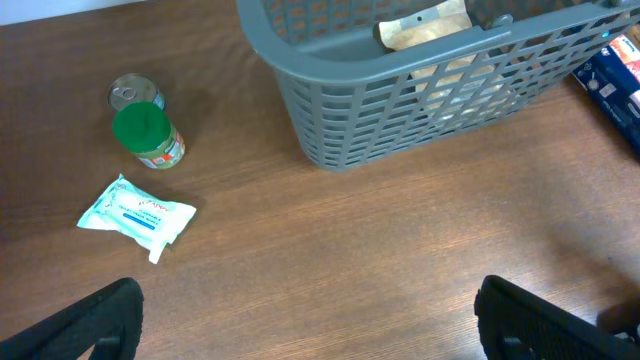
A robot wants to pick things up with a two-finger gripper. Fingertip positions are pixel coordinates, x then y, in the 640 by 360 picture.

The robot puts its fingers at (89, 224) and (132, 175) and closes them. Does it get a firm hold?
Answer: No

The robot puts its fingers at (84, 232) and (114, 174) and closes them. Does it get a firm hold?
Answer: No

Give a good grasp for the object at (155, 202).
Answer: [[126, 244], [160, 192]]

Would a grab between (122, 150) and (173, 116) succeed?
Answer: Yes

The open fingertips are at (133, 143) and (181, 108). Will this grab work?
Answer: No

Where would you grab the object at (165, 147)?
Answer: [[122, 154], [175, 115]]

